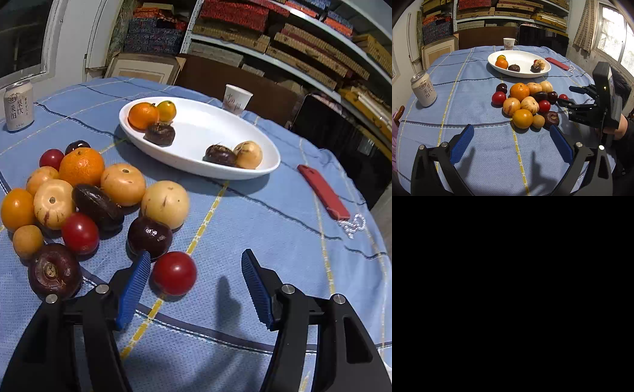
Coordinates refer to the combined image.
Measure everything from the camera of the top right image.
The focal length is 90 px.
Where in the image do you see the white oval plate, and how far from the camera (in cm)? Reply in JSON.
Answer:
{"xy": [517, 75], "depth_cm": 27.0}

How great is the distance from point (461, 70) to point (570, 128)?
1.336 ft

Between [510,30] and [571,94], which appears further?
[510,30]

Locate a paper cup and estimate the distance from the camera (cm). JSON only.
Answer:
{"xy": [509, 43], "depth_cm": 47.3}

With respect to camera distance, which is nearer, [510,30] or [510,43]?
[510,43]

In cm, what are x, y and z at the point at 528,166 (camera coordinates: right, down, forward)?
(2.8, 11.5, 12.5)

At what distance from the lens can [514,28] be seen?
106.5cm

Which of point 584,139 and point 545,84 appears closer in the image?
point 584,139

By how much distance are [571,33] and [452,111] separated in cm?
206.0

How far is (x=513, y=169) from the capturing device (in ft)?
0.399

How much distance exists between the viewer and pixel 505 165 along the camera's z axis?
126mm

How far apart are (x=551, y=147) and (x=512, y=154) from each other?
0.257 ft

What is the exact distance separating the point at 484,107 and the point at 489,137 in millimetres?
74

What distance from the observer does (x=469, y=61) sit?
1.262ft

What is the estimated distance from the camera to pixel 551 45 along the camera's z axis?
1.264m

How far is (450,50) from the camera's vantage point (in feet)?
3.073

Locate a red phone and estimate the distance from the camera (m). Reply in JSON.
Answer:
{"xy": [557, 64], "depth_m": 0.445}

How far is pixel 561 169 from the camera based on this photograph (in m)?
0.115

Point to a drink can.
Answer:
(424, 89)

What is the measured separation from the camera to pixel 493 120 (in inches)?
7.43

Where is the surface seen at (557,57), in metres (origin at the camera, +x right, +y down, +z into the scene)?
(0.320, -0.297, 0.551)
